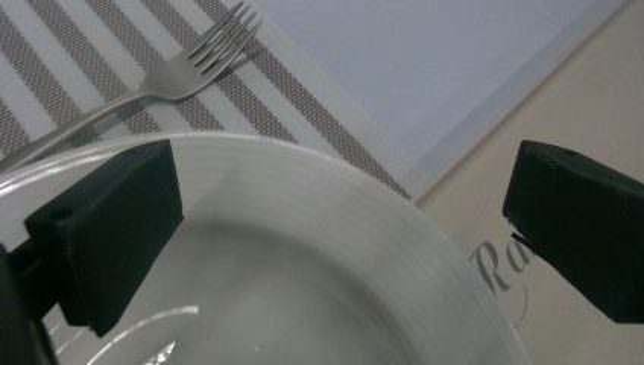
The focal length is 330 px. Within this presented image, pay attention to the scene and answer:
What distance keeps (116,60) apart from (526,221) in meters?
0.186

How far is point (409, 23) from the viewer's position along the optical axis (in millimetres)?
196

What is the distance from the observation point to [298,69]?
0.570 ft

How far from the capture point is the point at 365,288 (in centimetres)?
11.4

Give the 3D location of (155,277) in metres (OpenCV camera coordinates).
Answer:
(-0.060, 0.034, 0.118)

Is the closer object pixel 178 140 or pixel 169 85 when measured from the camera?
pixel 178 140

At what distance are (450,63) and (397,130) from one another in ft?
0.193

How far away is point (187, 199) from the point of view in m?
0.113

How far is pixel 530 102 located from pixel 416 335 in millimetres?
146

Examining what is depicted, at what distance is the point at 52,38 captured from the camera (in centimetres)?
16.1

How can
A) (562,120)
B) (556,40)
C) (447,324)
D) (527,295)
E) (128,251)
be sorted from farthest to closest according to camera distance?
1. (556,40)
2. (562,120)
3. (527,295)
4. (447,324)
5. (128,251)

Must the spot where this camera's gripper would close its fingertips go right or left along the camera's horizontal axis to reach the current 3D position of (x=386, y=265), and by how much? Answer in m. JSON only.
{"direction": "right", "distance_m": 0.017}

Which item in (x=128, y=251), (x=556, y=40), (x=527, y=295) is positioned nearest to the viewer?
(x=128, y=251)

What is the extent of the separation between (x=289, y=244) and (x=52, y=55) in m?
0.151

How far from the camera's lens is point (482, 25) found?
20.4 centimetres

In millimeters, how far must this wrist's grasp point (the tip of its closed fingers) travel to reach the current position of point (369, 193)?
17

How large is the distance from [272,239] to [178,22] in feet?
0.441

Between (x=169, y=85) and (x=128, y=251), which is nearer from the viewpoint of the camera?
(x=128, y=251)

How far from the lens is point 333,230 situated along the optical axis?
0.378 feet

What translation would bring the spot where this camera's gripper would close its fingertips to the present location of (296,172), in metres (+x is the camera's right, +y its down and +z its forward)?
(-0.014, 0.001, 0.009)

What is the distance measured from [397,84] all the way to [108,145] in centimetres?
13.8

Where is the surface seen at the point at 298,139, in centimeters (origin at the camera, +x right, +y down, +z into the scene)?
(-1.1, -2.1, 15.9)

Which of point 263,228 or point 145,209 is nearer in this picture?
point 145,209

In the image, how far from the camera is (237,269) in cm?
12.2

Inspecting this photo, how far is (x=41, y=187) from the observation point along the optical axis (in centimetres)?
10.1

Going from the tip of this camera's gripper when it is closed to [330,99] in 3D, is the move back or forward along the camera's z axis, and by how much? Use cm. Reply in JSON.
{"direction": "forward", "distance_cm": 6.2}

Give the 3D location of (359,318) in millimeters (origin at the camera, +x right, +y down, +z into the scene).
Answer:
(13, 48, 117)
